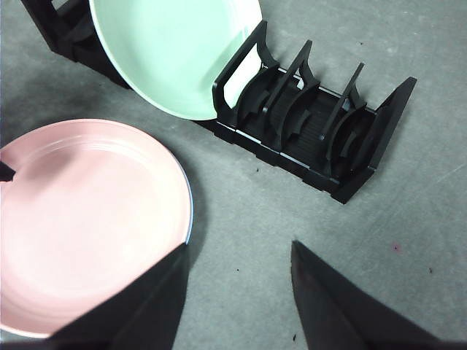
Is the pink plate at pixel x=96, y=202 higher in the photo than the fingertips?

Yes.

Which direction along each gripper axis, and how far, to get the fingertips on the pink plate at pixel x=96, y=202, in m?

0.142 meters to the left, 0.073 meters down and 0.192 meters forward.

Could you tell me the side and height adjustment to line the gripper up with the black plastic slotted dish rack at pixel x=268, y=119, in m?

0.028 meters to the right and 0.005 meters up.

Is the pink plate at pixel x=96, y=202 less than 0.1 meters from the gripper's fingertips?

No.

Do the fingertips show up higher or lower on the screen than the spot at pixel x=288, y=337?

Higher.

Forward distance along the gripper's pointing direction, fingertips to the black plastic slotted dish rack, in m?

~0.214 meters.

